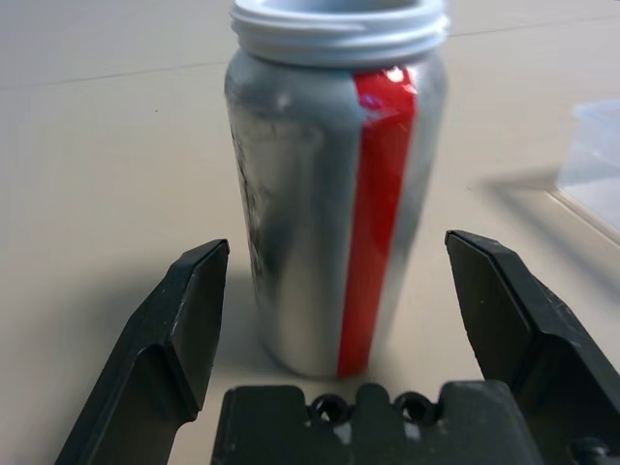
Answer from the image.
pixel 592,321 distance from viewpoint (inches) = 6.2
3D distance between pixel 480,254 and pixel 170,378 (inches) = 3.2
nearer of pixel 68,422 and pixel 170,378 = pixel 170,378
closer to camera (pixel 480,254 vs pixel 148,402) = pixel 148,402
range pixel 68,422 to pixel 180,295 (inches) = 2.8
distant one of pixel 276,399, pixel 180,295 = pixel 180,295
